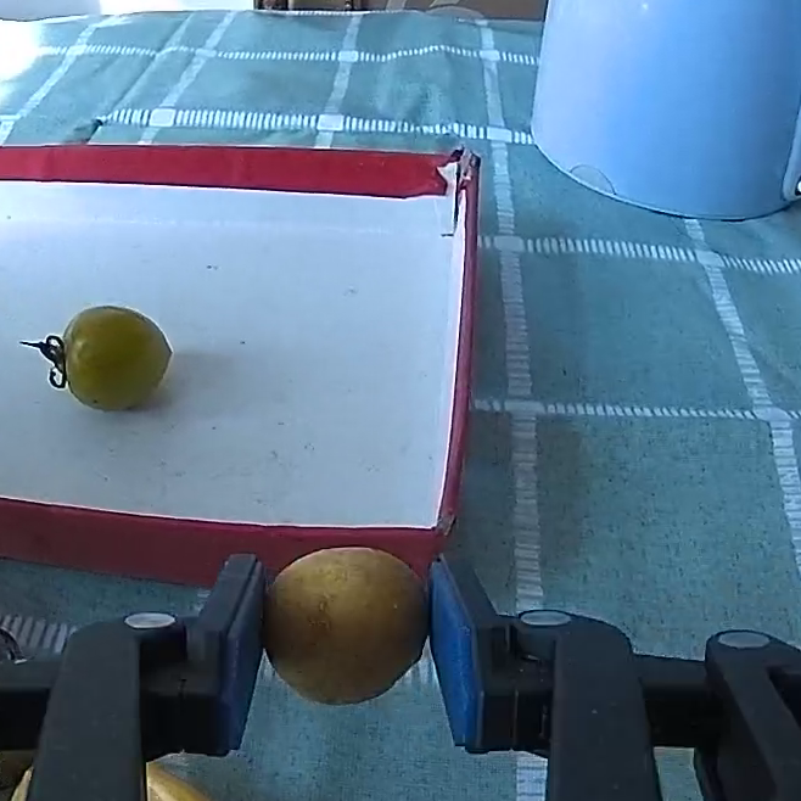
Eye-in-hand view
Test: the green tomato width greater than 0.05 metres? no
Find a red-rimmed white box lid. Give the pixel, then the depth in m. (158, 164), 0.372 metres
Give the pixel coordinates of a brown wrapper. I can't tell, because I don't see any brown wrapper.
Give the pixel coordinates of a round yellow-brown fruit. (346, 622)
